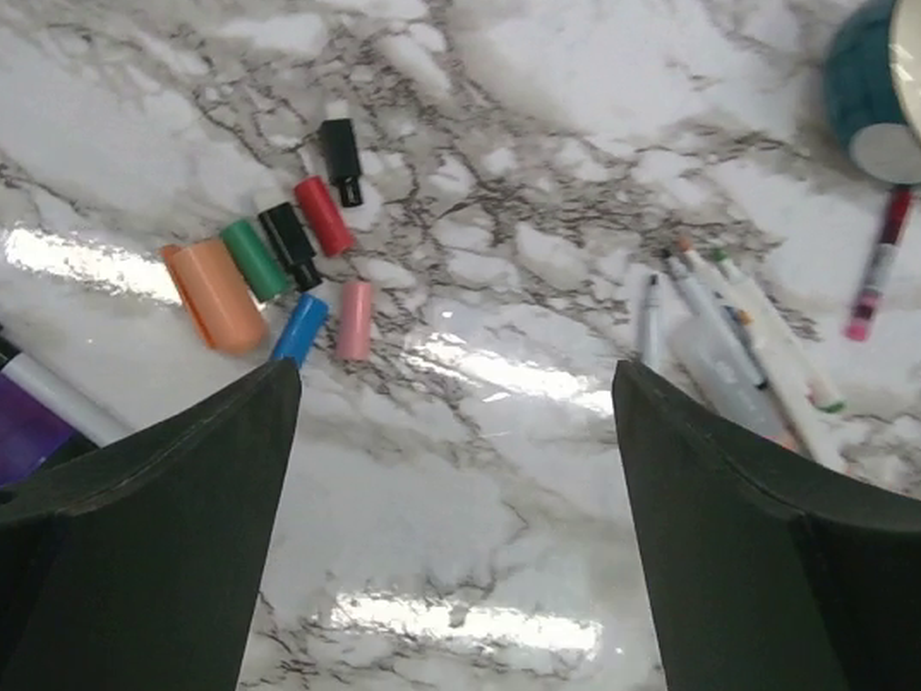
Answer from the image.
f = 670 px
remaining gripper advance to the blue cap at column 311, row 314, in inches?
The axial distance from the jaws to the blue cap at column 311, row 314 is 3.0 inches.

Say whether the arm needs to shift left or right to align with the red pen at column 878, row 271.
To bring the tool in line with the red pen at column 878, row 271, nudge it right.

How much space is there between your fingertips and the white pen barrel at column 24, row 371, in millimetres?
Measured from the fingertips, the white pen barrel at column 24, row 371 is 160 millimetres away.

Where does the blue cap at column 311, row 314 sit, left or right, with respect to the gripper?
For alignment with the blue cap at column 311, row 314, the direction of travel is left.

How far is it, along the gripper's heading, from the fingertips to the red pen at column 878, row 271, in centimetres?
The approach-axis offset between the TCP and the red pen at column 878, row 271 is 16.7 centimetres.

